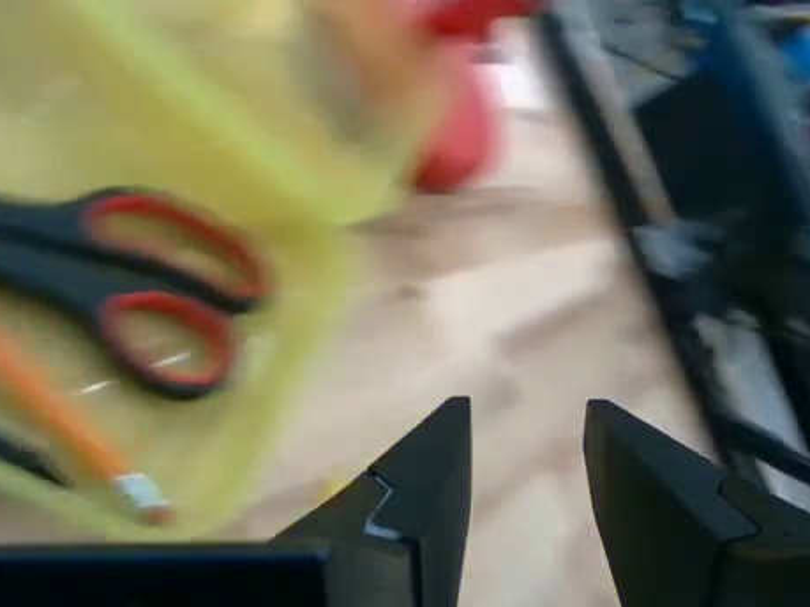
Is the red-handled scissors at (36, 247) right of the claw? Answer: Nope.
If the gripper travels 5 inches the way it's pointing, do its fingertips pass the point level with the red-handled scissors at (36, 247)? Answer: Yep.
